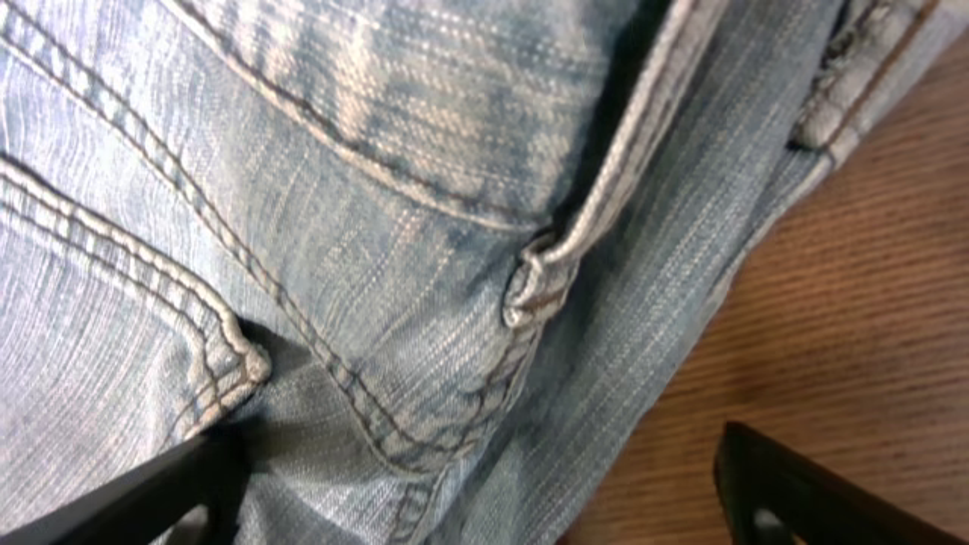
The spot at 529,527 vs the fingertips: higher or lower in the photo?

Lower.

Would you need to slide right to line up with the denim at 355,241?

No.

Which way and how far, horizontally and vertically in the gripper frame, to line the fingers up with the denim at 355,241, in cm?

Left by 2.1 cm and up by 4.1 cm.

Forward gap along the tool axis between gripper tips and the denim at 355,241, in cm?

Roughly 0.5 cm.

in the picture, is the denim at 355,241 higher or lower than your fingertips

Higher.

